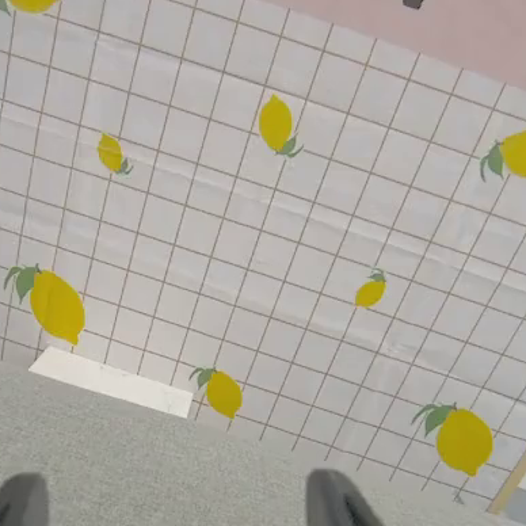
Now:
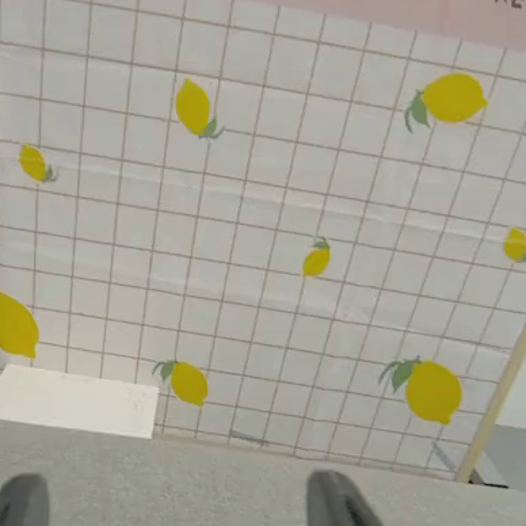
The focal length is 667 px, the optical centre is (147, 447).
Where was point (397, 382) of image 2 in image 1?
[430, 426]
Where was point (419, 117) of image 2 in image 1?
[494, 167]
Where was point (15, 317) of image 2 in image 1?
[64, 302]
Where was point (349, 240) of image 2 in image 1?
[406, 277]
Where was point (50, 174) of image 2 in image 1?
[125, 166]
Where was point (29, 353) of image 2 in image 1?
[71, 338]
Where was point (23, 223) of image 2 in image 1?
[90, 210]
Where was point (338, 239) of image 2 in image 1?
[395, 274]
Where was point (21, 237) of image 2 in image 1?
[84, 224]
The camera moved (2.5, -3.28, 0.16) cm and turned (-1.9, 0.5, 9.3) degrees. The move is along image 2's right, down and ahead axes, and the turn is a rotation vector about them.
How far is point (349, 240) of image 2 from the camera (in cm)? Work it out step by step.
In image 1: (406, 277)
Lens distortion: small
With the camera's turn undone = (406, 277) rotated by (1.9, -0.5, -9.3) degrees = (369, 214)
Shift in y = 214 − 240 = -26 px
Pixels from centre = 214 − 447 = -233 px
Depth = (focal length × move down − pixels from centre × move ahead) / shift = (667 × (-3.28) − (-233) × 0.16) / (-26) = (-2187.76 − (-37.28)) / (-26) = -2150.48 / (-26) = 82.7 cm
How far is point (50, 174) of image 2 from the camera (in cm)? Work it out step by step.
In image 1: (125, 166)
Lens distortion: small
With the camera's turn undone = (125, 166) rotated by (1.9, -0.5, -9.3) degrees = (71, 147)
Shift in y = 147 − 174 = -27 px
Pixels from centre = 147 − 447 = -300 px
Depth = (focal length × move down − pixels from centre × move ahead) / shift = (667 × (-3.28) − (-300) × 0.16) / (-27) = (-2187.76 − (-48)) / (-27) = -2139.76 / (-27) = 79.3 cm
